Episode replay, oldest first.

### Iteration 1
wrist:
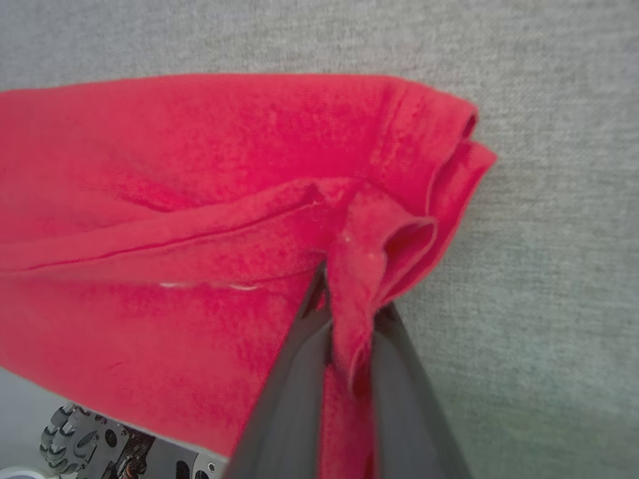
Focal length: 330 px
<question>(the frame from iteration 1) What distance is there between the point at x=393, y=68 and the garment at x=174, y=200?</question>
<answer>The point at x=393, y=68 and the garment at x=174, y=200 sit about 8.0 cm from each other.</answer>
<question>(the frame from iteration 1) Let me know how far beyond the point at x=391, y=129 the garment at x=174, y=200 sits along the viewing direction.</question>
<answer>Behind the point at x=391, y=129, at a greater camera distance, sits the garment at x=174, y=200, by 2.9 cm.</answer>

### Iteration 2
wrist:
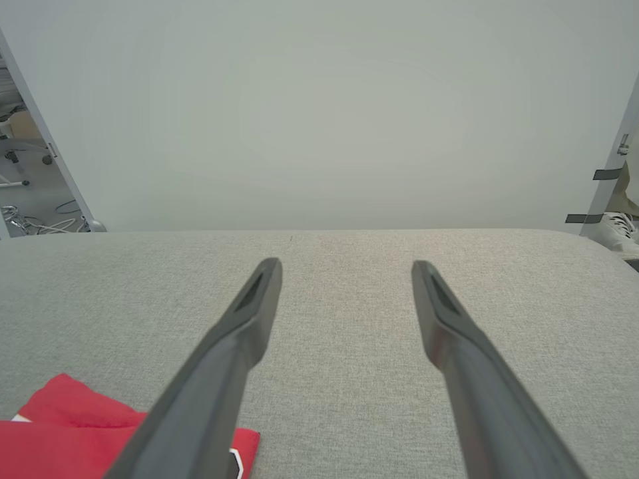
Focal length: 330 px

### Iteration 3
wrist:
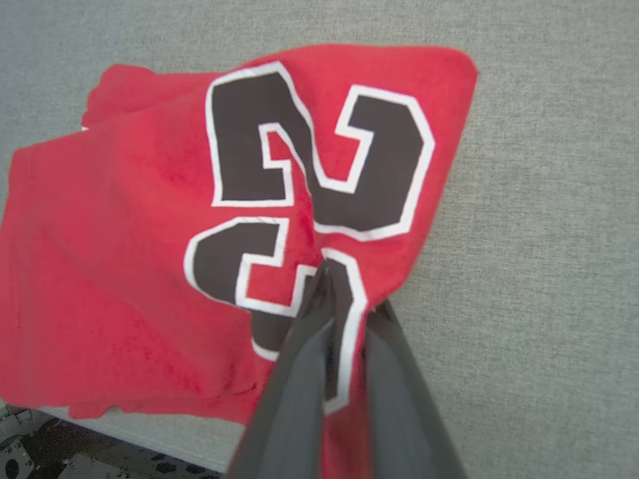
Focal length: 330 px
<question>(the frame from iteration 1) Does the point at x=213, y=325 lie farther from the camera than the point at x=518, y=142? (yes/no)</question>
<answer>Yes.</answer>
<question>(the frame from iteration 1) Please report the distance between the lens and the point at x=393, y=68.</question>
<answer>Judging by eye, the point at x=393, y=68 is 8.5 cm from the camera.</answer>

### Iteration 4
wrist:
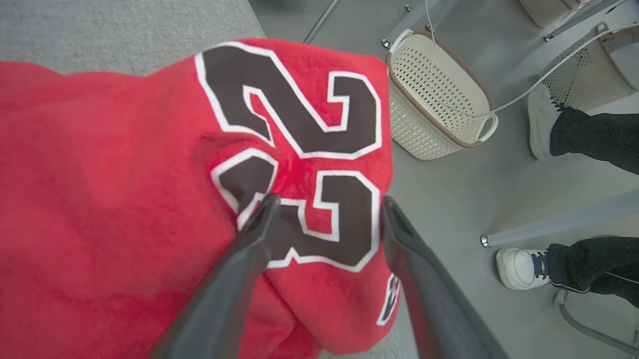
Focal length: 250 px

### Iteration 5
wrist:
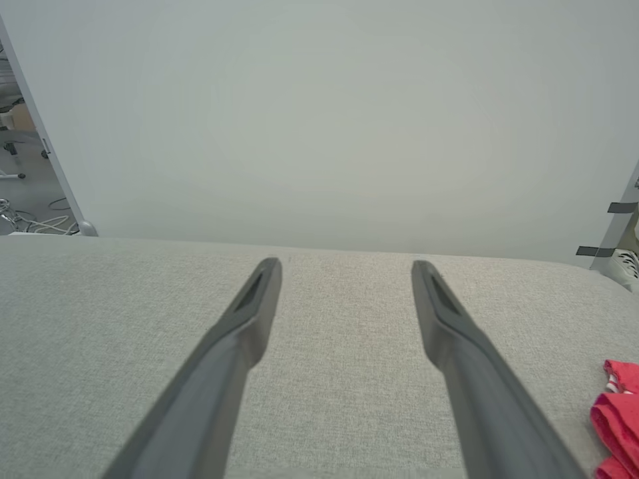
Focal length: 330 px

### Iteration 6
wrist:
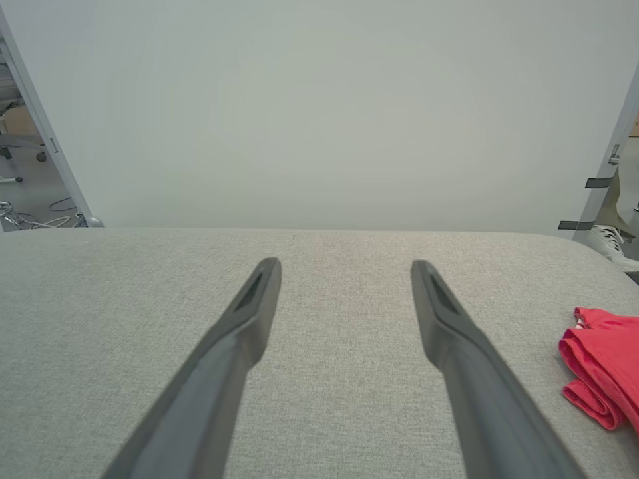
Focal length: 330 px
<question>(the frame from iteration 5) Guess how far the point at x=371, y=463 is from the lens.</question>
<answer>The camera is separated from the point at x=371, y=463 by 22.1 cm.</answer>
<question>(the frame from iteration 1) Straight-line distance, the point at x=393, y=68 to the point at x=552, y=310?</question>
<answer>As the crow flies, the point at x=393, y=68 to the point at x=552, y=310 is 7.4 cm.</answer>
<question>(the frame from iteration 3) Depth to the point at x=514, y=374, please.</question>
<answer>The depth at the point at x=514, y=374 is 13.2 cm.</answer>
